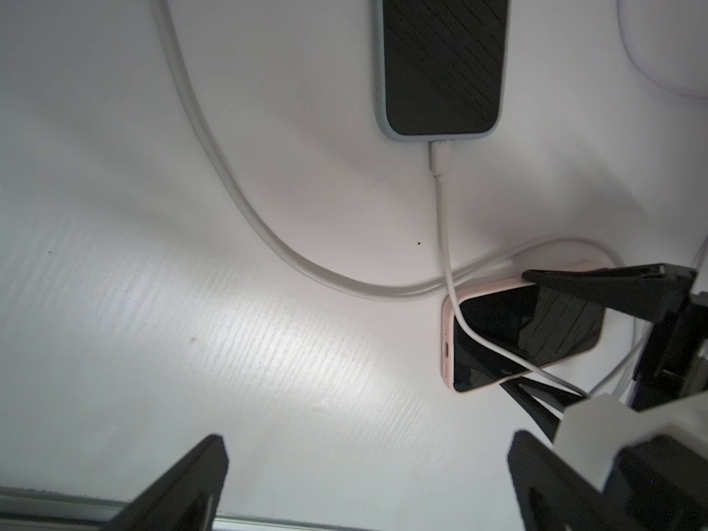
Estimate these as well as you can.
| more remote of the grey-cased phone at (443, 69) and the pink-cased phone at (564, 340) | the pink-cased phone |
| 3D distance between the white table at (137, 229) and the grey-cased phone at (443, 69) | 17cm |
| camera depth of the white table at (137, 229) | 15cm |
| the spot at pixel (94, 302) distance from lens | 15cm |
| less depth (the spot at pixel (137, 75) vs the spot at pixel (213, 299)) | the spot at pixel (137, 75) |
